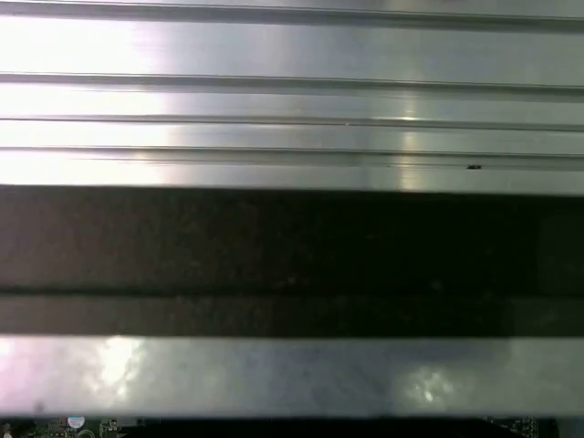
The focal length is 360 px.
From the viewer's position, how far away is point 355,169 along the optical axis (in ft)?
0.680

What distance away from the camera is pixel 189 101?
0.207 metres

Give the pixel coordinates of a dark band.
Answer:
[292, 237]

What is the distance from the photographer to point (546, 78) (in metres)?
0.211

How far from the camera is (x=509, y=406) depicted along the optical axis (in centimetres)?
18.0

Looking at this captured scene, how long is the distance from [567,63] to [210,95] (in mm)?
210

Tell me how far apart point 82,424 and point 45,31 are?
0.684ft

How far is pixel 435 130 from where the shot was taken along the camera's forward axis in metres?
0.213

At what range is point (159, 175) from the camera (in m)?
0.202

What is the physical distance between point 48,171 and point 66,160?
11 millimetres

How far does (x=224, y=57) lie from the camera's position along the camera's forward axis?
0.665 feet

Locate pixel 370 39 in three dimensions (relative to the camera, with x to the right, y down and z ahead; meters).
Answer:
(0.046, -0.104, 0.205)

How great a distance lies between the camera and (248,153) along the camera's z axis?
0.210 m

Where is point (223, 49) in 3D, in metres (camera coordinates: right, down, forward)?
(-0.038, -0.097, 0.202)

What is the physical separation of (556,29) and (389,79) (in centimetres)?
10.2
